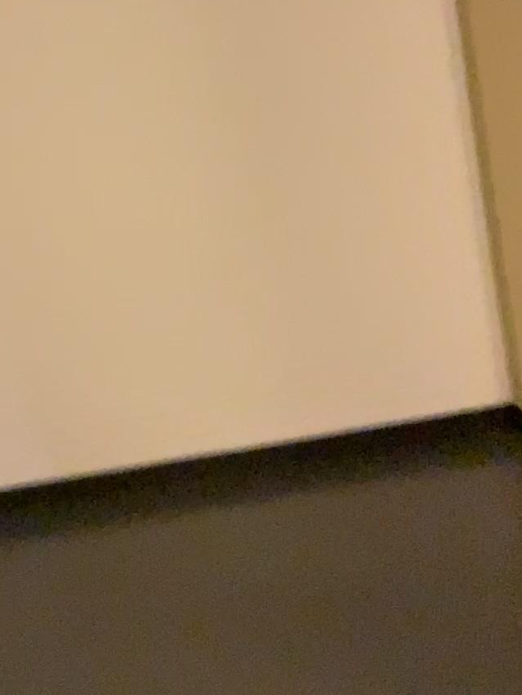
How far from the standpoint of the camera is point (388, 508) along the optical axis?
14.1ft

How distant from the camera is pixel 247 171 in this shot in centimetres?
450

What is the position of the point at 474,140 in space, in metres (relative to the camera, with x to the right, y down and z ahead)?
(0.73, -0.71, 4.55)

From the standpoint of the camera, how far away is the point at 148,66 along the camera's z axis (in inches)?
173

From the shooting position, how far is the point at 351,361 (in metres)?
4.69

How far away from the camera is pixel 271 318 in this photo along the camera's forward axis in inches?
182

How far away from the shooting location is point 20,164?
14.4 ft

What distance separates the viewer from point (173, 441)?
467 cm

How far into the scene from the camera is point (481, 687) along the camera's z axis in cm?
312

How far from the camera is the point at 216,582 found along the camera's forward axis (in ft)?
12.8

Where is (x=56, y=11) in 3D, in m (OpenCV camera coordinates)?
(-0.68, -1.13, 4.32)
